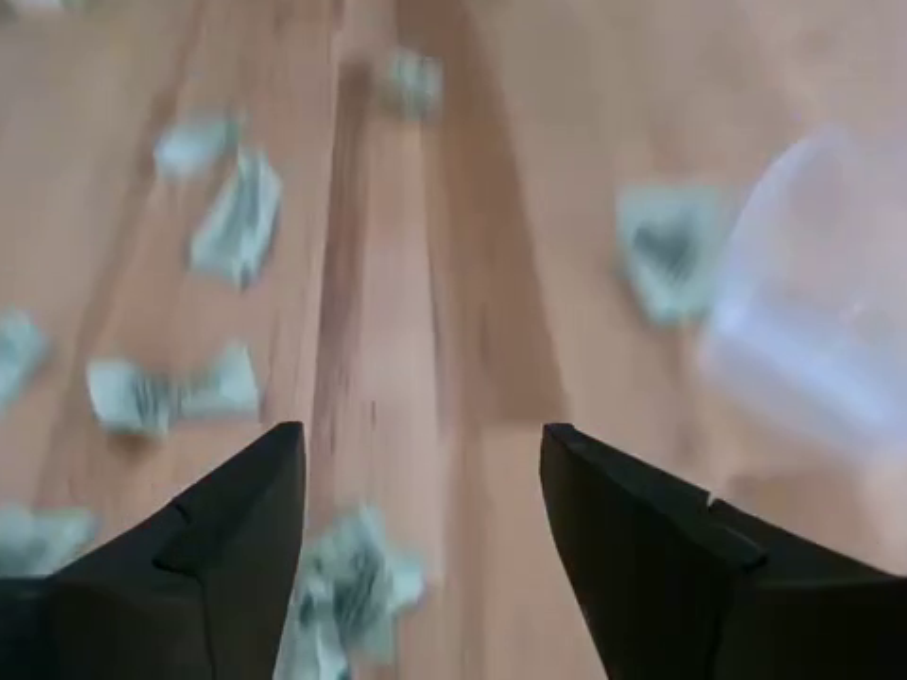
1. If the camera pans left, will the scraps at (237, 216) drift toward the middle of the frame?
yes
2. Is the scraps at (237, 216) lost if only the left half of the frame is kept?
no
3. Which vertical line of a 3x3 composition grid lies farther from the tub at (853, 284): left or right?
left
